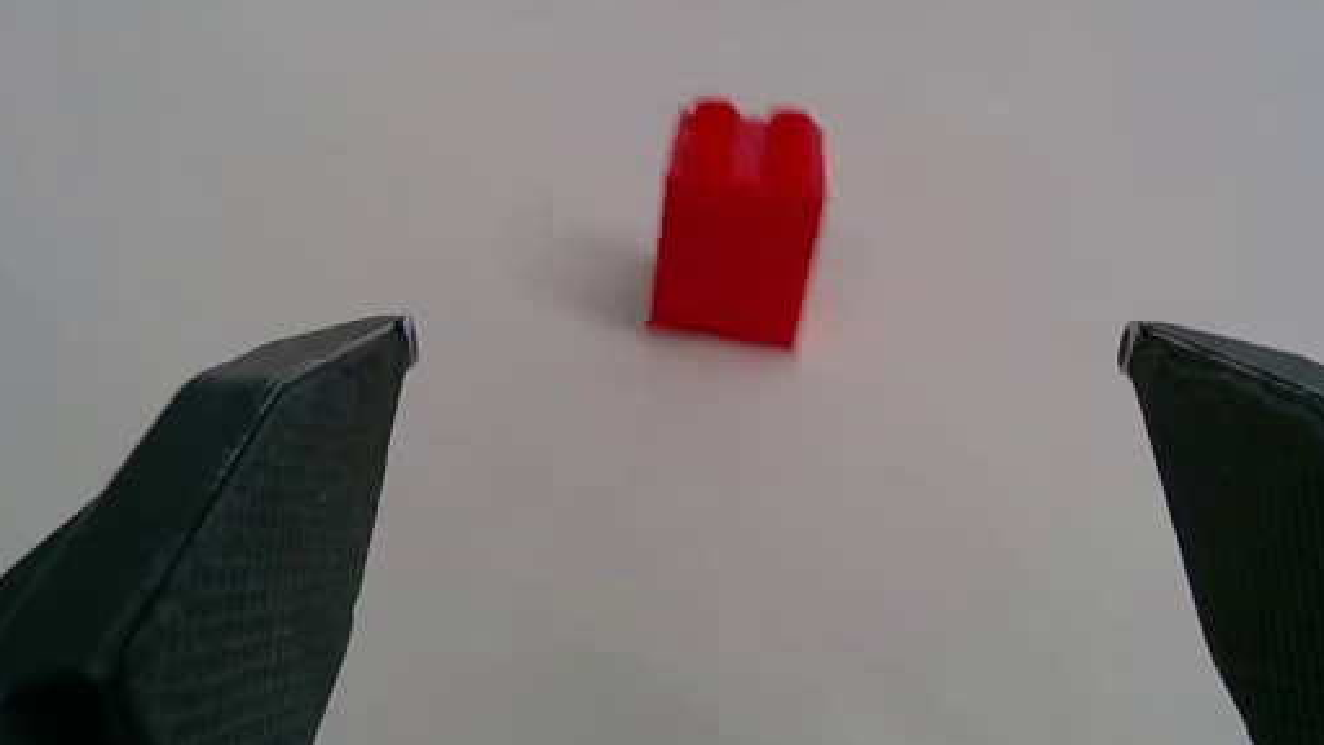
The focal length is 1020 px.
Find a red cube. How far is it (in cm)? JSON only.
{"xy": [746, 177], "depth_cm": 20.8}
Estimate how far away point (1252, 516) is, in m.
0.079
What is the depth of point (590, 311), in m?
0.220
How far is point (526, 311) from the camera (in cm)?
21.7
